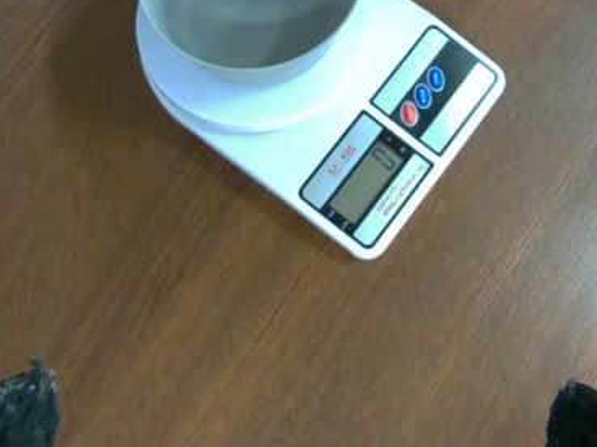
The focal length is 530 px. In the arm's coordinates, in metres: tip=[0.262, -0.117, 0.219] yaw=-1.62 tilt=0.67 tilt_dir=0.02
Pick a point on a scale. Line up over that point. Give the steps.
Scale: pixel (345, 137)
Where the gripper would land: (329, 356)
Error right in the image ≈ 0.011 m
Error up in the image ≈ 0.132 m
Image right, in the arm's axes = (cos(yaw), sin(yaw)) = (cos(-1.62), sin(-1.62)) = (-0.049, -0.999)
Image up, in the arm's axes = (-sin(yaw), cos(yaw)) = (0.999, -0.049)
Move = error right × image right + error up × image up = 0.011 × (-0.049, -0.999) + 0.132 × (0.999, -0.049) = (0.131, -0.017) m
Goal = tip + move = (0.262, -0.117) + (0.131, -0.017) = (0.393, -0.134) m
Length of the move = √(0.131² + (-0.017)²) = 0.132 m
Lined up before moving (within 0.02 m)? 0.132 ≥ 0.02, so no
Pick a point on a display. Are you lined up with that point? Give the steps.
Display: pixel (370, 177)
Where the gripper would land: (329, 356)
Error right in the image ≈ 0.025 m
Error up in the image ≈ 0.106 m
Image right, in the arm's axes = (cos(yaw), sin(yaw)) = (cos(-1.62), sin(-1.62)) = (-0.049, -0.999)
Image up, in the arm's axes = (-sin(yaw), cos(yaw)) = (0.999, -0.049)
Move = error right × image right + error up × image up = 0.025 × (-0.049, -0.999) + 0.106 × (0.999, -0.049) = (0.105, -0.030) m
Goal = tip + move = (0.262, -0.117) + (0.105, -0.030) = (0.367, -0.147) m
Length of the move = √(0.105² + (-0.030)²) = 0.109 m
Lined up (within 0.02 m)? 0.109 ≥ 0.02, so no
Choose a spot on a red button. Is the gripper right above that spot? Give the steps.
Red button: pixel (410, 112)
Where the gripper would land: (329, 356)
Error right in the image ≈ 0.051 m
Error up in the image ≈ 0.149 m
Image right, in the arm's axes = (cos(yaw), sin(yaw)) = (cos(-1.62), sin(-1.62)) = (-0.049, -0.999)
Image up, in the arm's axes = (-sin(yaw), cos(yaw)) = (0.999, -0.049)
Move = error right × image right + error up × image up = 0.051 × (-0.049, -0.999) + 0.149 × (0.999, -0.049) = (0.146, -0.058) m
Goal = tip + move = (0.262, -0.117) + (0.146, -0.058) = (0.408, -0.175) m
Length of the move = √(0.146² + (-0.058)²) = 0.157 m
Lined up (within 0.02 m)? 0.157 ≥ 0.02, so no
